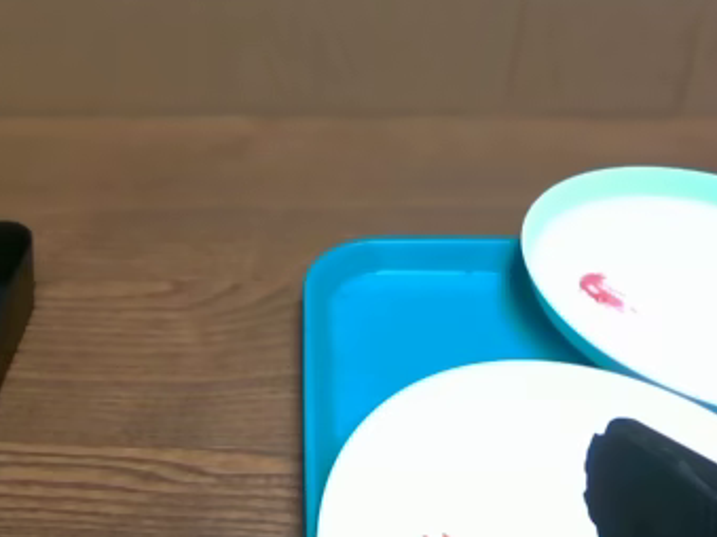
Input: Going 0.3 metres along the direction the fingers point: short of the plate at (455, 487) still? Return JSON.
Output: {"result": false}
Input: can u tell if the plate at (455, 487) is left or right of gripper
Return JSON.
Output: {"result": "right"}
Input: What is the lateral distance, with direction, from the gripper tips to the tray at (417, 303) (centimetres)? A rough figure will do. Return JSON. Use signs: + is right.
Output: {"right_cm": 9}
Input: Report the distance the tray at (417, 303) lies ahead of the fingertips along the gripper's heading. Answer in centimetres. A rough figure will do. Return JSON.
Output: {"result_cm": 25}
